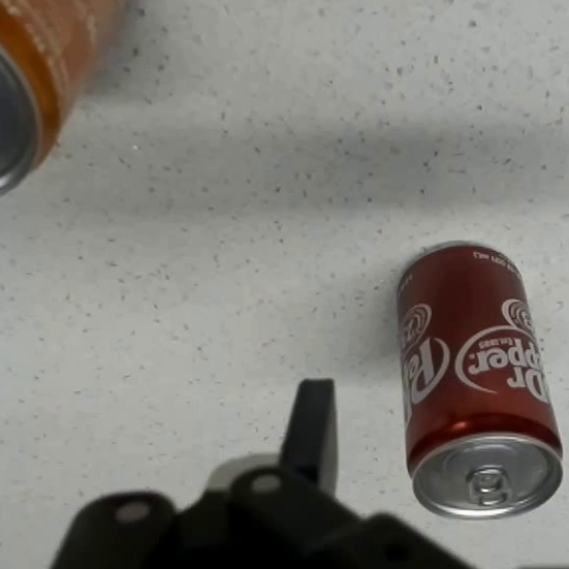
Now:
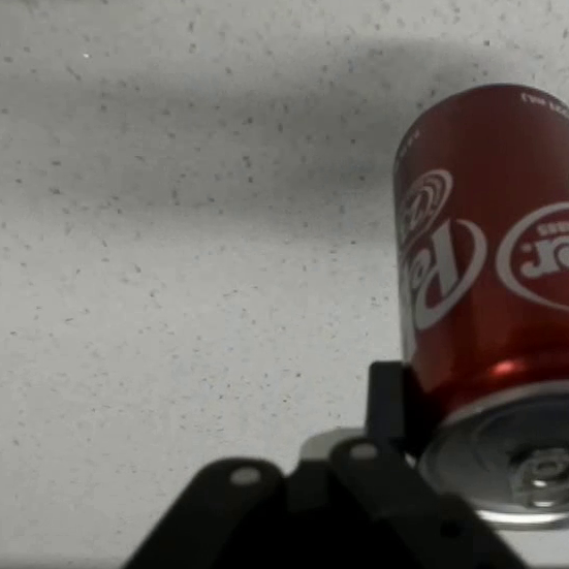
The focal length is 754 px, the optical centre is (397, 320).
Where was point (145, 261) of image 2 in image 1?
[191, 319]
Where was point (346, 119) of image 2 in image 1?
[362, 181]
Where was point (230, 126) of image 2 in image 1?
[261, 196]
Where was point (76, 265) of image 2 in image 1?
[131, 328]
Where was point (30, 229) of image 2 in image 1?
[90, 299]
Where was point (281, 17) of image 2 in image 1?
[299, 101]
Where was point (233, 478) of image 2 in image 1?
on the gripper
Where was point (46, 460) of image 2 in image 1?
hidden
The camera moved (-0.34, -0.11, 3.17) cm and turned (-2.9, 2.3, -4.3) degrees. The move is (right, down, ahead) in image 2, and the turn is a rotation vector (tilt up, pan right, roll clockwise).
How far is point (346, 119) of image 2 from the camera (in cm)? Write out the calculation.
Match in image 1: (362, 181)
Lens distortion: small
With the camera's turn undone = (362, 181) rotated by (2.9, -2.3, 4.3) degrees = (343, 137)
Parallax in y = 137 − 119 = 18 px
Pixels from centre = 137 − 320 = -183 px
Depth = (focal length × move down − pixels from centre × move ahead) / parallax = (754 × (-0.11) − (-183) × 3.17) / 18 = (-82.94 − (-580.11)) / 18 = 497.17 / 18 = 27.6 cm
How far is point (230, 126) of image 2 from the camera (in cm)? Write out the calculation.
Match in image 1: (261, 196)
Lens distortion: small
With the camera's turn undone = (261, 196) rotated by (2.9, -2.3, 4.3) degrees = (239, 144)
Parallax in y = 144 − 126 = 18 px
Pixels from centre = 144 − 320 = -176 px
Depth = (focal length × move down − pixels from centre × move ahead) / parallax = (754 × (-0.11) − (-176) × 3.17) / 18 = (-82.94 − (-557.92)) / 18 = 474.98 / 18 = 26.4 cm
